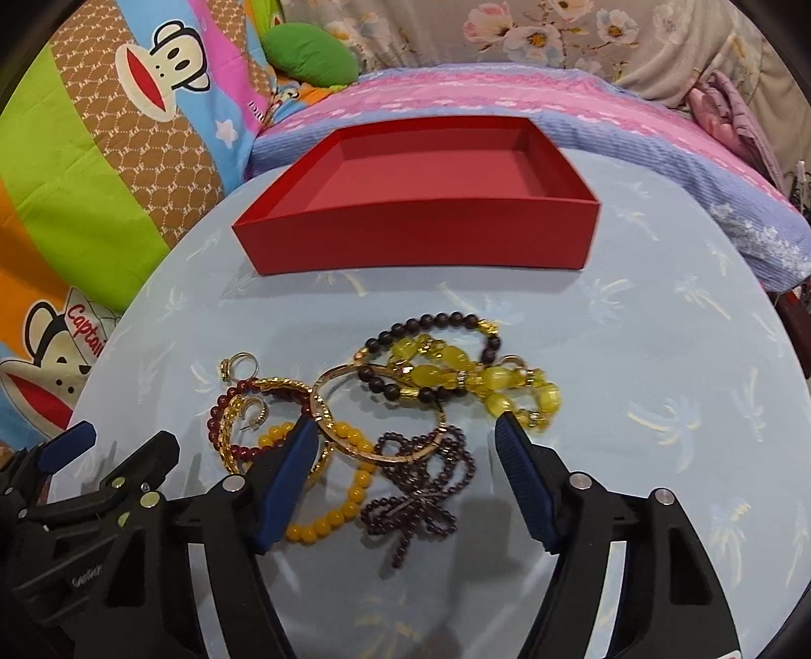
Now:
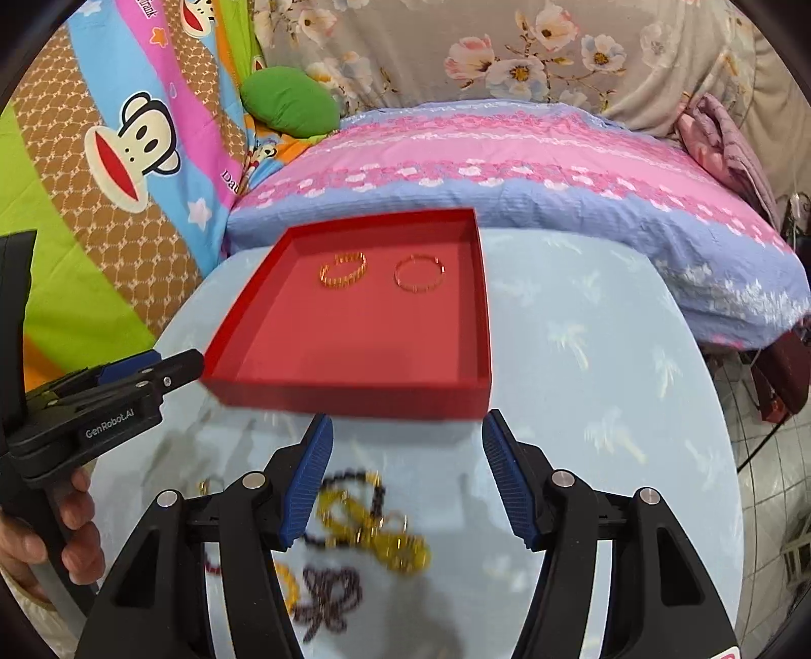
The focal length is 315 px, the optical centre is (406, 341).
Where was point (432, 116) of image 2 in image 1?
[452, 72]
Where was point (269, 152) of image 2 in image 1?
[292, 95]
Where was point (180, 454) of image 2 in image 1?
[196, 341]
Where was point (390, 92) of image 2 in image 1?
[407, 52]
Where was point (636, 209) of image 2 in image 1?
[662, 145]
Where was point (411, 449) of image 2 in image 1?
[516, 291]
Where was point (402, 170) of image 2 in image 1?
[438, 100]
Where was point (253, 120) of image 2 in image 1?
[273, 68]
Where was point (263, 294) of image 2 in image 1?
[310, 179]
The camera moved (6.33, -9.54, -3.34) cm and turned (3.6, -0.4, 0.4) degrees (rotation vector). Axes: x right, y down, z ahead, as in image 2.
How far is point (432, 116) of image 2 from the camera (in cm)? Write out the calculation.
Match in image 1: (452, 72)
Lens distortion: too large to triangulate
Depth ≈ 78.6 cm
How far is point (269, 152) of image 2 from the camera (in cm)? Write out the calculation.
Match in image 1: (292, 95)
Lens distortion: too large to triangulate
Depth ≈ 63.9 cm
